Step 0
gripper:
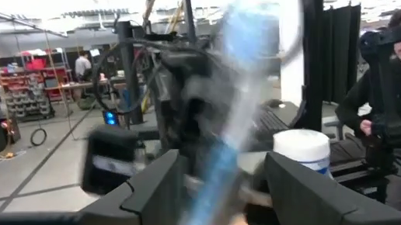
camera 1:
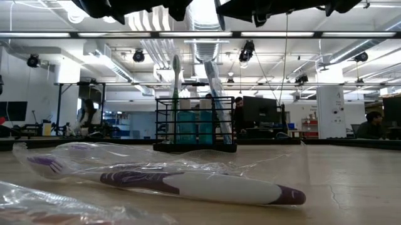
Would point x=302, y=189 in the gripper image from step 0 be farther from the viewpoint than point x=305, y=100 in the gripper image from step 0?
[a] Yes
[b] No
[b] No
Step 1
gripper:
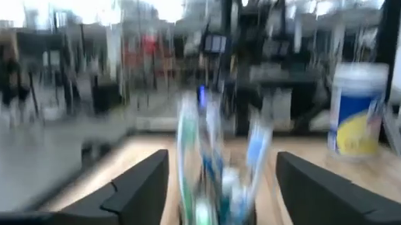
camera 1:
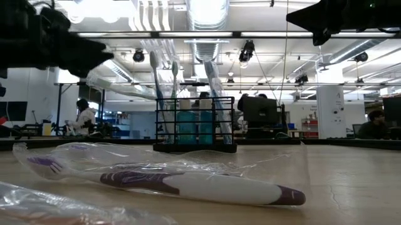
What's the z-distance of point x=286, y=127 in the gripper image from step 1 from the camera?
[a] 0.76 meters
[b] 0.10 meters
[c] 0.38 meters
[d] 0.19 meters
[a] 0.76 meters
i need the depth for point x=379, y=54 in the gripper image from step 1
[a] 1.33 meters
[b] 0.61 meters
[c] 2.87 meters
[b] 0.61 meters
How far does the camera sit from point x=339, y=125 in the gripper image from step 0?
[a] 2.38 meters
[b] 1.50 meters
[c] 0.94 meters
[b] 1.50 meters
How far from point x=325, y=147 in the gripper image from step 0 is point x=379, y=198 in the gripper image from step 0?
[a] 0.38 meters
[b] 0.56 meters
[a] 0.38 meters
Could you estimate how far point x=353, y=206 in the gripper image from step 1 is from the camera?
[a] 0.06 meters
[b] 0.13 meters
[a] 0.06 meters
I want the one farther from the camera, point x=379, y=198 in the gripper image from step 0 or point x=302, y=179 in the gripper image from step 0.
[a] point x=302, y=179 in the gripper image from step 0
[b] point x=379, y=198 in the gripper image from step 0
[b] point x=379, y=198 in the gripper image from step 0
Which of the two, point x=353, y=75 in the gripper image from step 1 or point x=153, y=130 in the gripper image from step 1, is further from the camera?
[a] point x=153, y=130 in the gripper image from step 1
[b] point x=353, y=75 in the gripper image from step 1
[a] point x=153, y=130 in the gripper image from step 1
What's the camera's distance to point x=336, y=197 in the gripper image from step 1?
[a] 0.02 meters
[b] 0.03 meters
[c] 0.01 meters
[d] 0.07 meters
[d] 0.07 meters
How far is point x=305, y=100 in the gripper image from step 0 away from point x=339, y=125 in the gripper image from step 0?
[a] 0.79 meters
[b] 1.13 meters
[b] 1.13 meters
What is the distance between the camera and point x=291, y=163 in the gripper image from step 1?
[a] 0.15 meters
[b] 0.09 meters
[b] 0.09 meters
